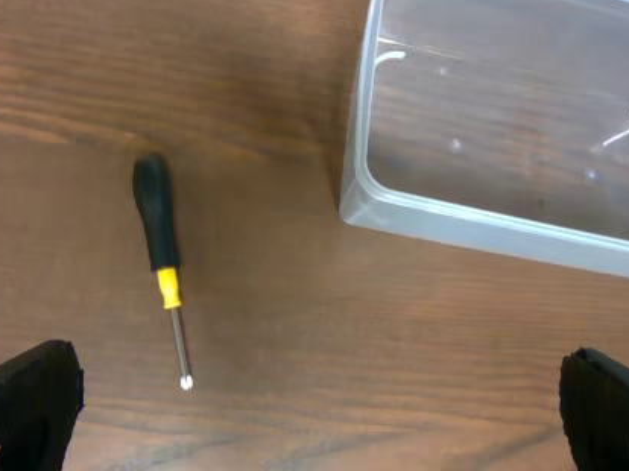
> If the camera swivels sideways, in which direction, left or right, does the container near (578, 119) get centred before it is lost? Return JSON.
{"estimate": "right"}
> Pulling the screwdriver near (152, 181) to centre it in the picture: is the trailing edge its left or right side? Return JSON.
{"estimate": "left"}
